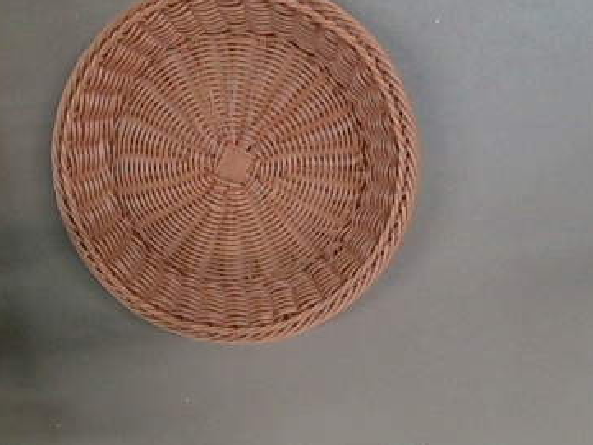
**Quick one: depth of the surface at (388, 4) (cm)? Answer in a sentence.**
In this image, the depth of the surface at (388, 4) is roughly 53.5 cm.

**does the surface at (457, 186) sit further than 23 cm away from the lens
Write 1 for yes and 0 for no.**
1

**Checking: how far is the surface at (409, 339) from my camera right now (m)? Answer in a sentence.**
The surface at (409, 339) is at a depth of 0.596 m.

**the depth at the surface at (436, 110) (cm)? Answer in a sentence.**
In camera coordinates, the surface at (436, 110) has a depth of 55.3 cm.

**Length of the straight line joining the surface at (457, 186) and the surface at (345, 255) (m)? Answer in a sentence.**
The 3D distance between the surface at (457, 186) and the surface at (345, 255) comes to 0.115 m.

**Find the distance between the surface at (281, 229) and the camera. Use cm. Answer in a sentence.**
Looking through the camera, the surface at (281, 229) is about 56.1 cm away.

